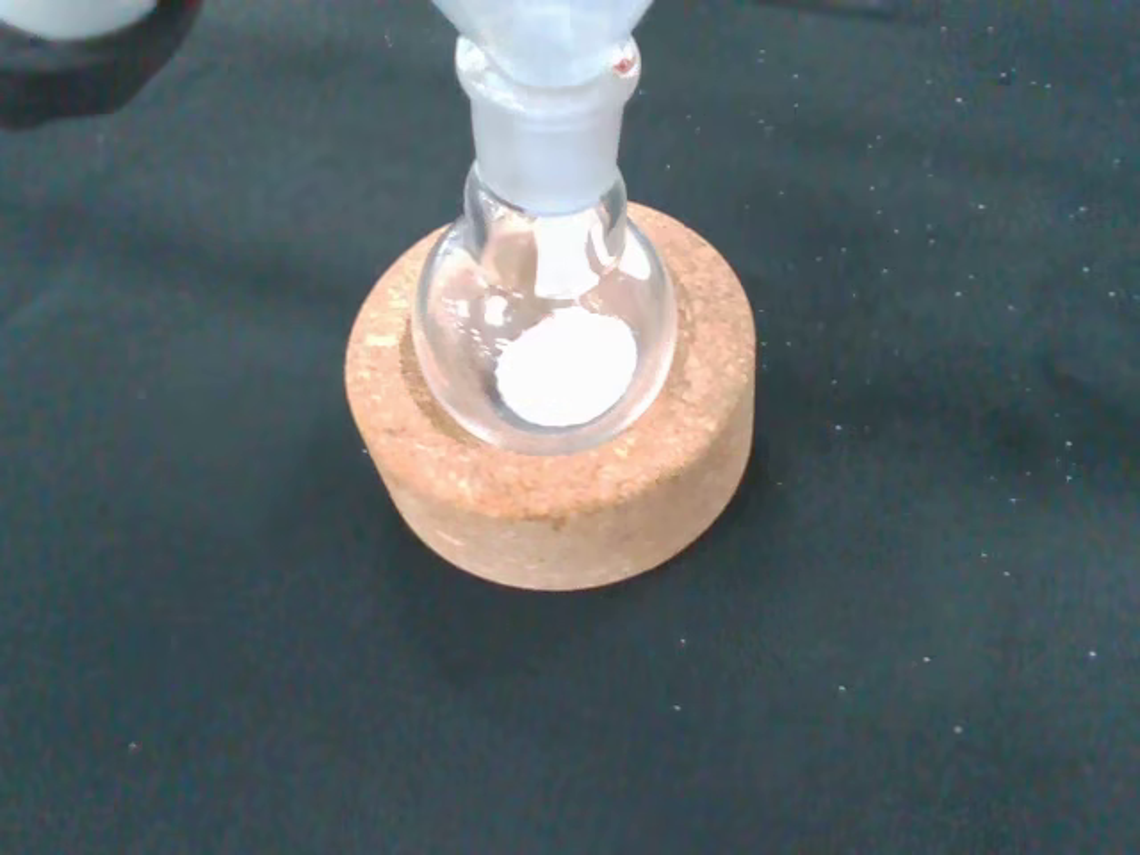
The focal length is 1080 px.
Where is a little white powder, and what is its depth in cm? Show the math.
Position in the image: (565, 369)
Opposite edges: (511, 409), (628, 327)
Span in pixels = sqrt((628 - 511)**2 + (409 - 327)**2) = 143 px
Physical span ~ 2.5 cm
Distance from the camera = focal length * physical span / span in pixels = 1080 * 2.5 / 143 = 18.9 cm
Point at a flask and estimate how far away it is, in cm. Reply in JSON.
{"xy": [542, 321], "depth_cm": 18.6}
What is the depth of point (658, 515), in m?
0.196
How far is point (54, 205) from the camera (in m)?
0.285
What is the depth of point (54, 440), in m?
0.241
